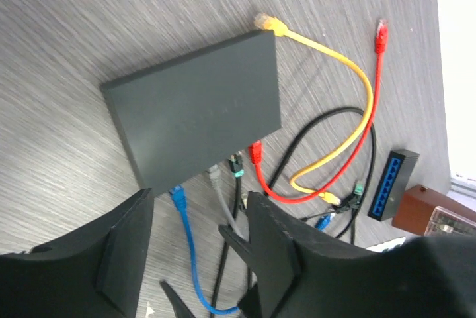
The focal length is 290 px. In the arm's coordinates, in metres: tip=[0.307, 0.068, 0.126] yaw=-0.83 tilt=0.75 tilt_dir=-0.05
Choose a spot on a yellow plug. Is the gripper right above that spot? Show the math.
Yellow plug: pixel (267, 22)
Spot straight below the gripper: (134, 147)
Offset right in the image ≈ 0.145 m
Offset up in the image ≈ 0.095 m
Image right, in the arm's axes = (cos(yaw), sin(yaw)) = (cos(-0.83), sin(-0.83)) = (0.675, -0.738)
Image up, in the arm's axes = (-sin(yaw), cos(yaw)) = (0.738, 0.675)
Move = offset right * image right + offset up * image up = 0.145 * (0.675, -0.738) + 0.095 * (0.738, 0.675) = (0.168, -0.043) m
Target = tip + move = (0.307, 0.068) + (0.168, -0.043) = (0.475, 0.025) m
Distance to move = sqrt(0.168^2 + (-0.043)^2) = 0.173 m
Lined up (within 0.02 m)? 0.173 >= 0.02, so no
